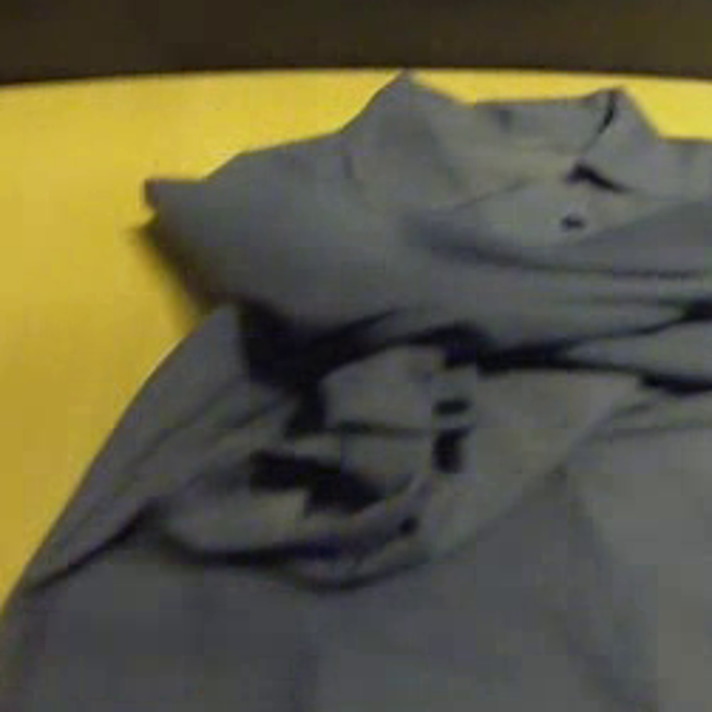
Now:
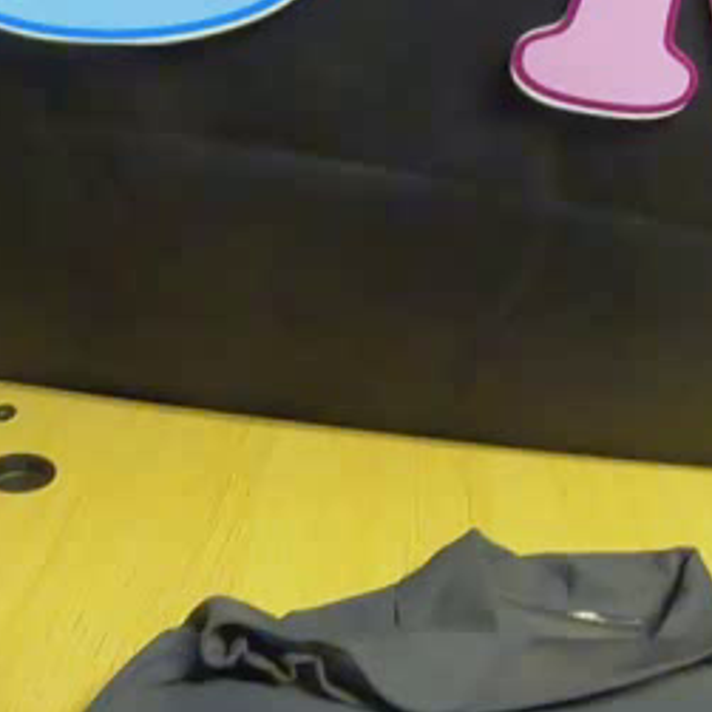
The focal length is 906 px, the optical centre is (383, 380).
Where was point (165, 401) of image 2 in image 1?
[73, 79]
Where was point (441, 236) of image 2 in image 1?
out of view
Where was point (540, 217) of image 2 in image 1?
out of view
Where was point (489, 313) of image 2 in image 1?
out of view
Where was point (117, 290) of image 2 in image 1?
out of view
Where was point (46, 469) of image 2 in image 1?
out of view
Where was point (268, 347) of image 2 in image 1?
out of view
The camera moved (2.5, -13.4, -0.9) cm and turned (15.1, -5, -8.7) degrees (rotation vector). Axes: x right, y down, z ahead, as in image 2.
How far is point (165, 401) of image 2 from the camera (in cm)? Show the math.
In image 1: (73, 79)
Lens distortion: too large to triangulate
Estimated depth ≈ 71.5 cm
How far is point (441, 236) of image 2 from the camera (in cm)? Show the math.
In image 1: out of view, so can't triangulate
Estimated depth ≈ 59.6 cm
